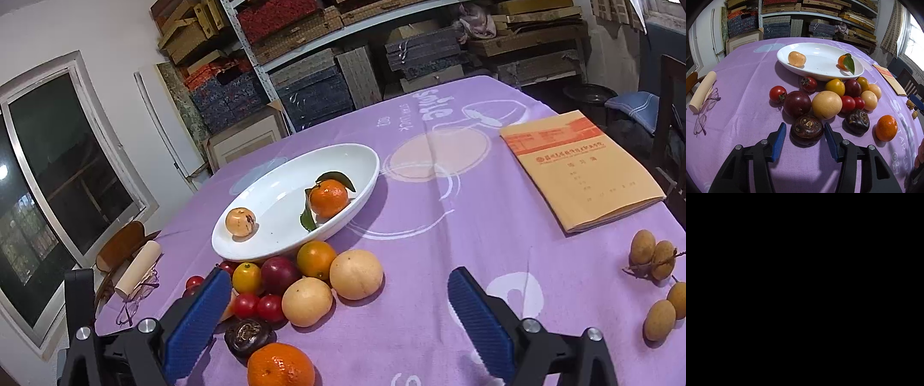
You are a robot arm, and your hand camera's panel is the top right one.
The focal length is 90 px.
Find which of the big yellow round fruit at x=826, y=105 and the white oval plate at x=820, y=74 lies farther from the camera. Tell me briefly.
the white oval plate
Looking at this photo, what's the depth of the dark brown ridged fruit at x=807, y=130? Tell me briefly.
That's 10.2 centimetres.
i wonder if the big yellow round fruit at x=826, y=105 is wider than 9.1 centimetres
Nope
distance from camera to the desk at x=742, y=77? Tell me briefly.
I'd estimate 20.3 centimetres.
